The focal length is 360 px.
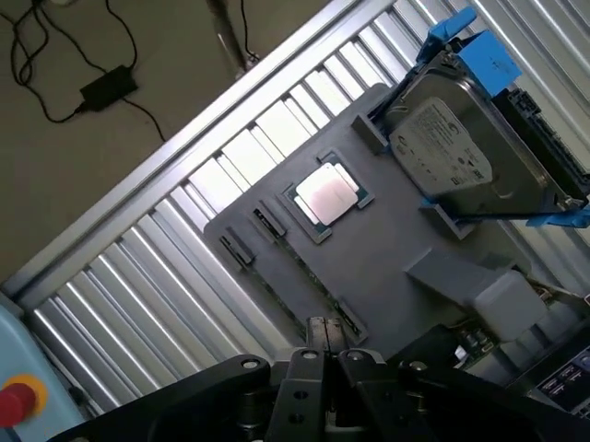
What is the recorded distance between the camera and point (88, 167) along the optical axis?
1183 millimetres

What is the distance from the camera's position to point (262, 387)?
10.0cm

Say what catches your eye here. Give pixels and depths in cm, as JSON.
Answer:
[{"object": "grey holder", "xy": [387, 267], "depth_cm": 31.9}, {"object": "ram", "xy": [306, 271], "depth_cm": 31.9}, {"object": "CPU", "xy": [325, 193], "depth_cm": 30.3}]

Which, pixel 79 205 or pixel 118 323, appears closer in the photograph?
pixel 118 323

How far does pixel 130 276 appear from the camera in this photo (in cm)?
33.3

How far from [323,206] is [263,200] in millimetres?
54

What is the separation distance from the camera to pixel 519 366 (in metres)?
0.329

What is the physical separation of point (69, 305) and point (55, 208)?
1.043 m

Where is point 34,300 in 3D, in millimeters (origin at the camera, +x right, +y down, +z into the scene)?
(-243, 71, 335)

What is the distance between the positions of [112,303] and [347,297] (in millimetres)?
217

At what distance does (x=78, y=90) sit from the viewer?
1.178 m

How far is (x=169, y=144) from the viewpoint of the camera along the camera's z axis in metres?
0.326

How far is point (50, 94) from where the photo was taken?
46.55 inches

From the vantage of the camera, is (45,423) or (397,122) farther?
(45,423)

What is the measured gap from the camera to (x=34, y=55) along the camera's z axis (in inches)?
46.58

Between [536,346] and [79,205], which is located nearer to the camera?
[536,346]

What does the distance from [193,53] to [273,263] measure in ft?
3.513

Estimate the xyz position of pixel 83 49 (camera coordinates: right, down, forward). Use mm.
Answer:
(-690, -577, 1174)
